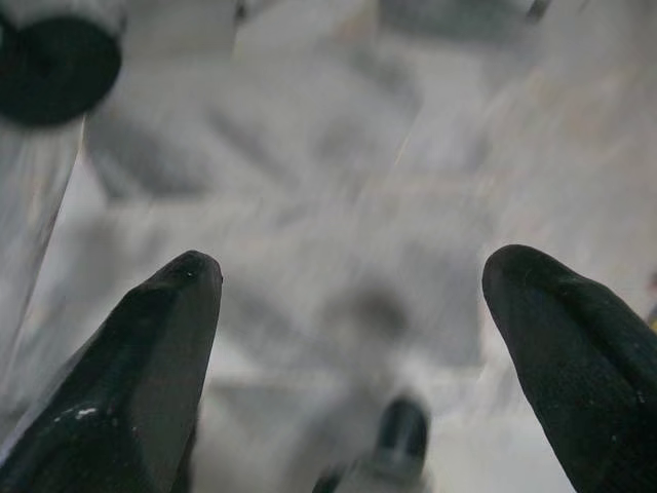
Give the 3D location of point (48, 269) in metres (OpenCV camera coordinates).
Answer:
(-0.517, 0.050, 0.762)

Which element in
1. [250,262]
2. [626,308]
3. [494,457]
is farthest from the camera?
[250,262]

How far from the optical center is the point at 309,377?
62.9cm

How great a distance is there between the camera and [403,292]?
65.0 centimetres

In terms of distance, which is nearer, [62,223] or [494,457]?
[494,457]

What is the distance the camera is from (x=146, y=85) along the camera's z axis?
0.859 m

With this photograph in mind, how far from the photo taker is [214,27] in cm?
87.8

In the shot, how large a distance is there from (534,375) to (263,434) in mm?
606

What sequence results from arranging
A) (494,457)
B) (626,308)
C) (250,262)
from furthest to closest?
(250,262) → (494,457) → (626,308)

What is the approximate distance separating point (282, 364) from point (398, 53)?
636mm

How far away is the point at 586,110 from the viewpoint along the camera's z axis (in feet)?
2.589

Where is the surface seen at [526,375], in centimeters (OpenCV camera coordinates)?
(4.0, 2.7, 8.5)

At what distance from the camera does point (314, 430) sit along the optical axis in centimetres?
60.6

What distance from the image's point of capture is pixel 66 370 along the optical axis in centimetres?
6.0

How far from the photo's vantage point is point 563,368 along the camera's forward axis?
71mm

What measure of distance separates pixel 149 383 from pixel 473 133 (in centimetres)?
78.4

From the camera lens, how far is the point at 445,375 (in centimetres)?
60.8

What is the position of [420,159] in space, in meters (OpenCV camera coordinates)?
(0.162, -0.146, 0.734)

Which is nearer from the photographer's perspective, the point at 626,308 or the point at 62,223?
the point at 626,308

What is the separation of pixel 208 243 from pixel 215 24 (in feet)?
1.614

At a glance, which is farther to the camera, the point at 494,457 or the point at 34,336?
the point at 34,336

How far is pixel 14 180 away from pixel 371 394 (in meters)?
0.815

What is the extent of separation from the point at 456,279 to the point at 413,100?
0.368 metres
